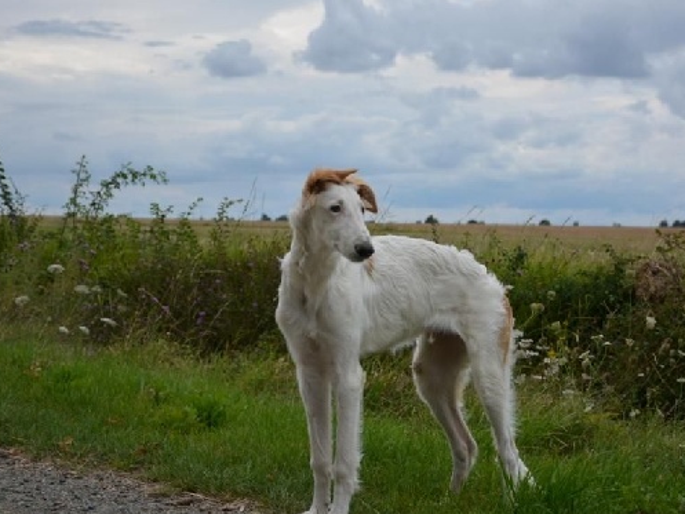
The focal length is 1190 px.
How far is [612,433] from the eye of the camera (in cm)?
1012

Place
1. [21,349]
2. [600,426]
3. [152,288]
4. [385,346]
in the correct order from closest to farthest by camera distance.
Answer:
[385,346] < [600,426] < [21,349] < [152,288]

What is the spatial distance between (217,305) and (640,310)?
4954mm

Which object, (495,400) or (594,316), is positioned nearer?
(495,400)

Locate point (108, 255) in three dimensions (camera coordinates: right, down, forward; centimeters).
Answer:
(-306, -2, 1566)

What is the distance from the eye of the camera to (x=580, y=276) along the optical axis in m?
13.9

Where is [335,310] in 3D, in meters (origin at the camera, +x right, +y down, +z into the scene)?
(-0.04, 0.33, 7.25)

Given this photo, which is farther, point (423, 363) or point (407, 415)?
point (407, 415)

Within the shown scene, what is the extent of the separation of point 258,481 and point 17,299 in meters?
7.62

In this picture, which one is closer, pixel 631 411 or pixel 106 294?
pixel 631 411

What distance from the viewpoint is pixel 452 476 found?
810 centimetres

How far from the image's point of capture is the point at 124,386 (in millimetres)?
10316

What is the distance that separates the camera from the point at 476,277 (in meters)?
8.04

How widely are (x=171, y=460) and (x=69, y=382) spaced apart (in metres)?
2.40

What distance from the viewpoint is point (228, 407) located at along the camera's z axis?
9.75 m

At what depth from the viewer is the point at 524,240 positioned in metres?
15.7

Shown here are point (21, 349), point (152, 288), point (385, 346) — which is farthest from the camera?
point (152, 288)

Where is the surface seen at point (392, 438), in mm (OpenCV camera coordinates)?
(371, 1362, 8872)

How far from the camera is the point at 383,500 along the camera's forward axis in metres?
7.53

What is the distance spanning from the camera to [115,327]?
14.1 m

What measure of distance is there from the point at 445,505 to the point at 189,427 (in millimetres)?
2685

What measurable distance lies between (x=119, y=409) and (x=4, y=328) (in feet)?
16.1

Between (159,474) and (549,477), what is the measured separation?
2.67 meters
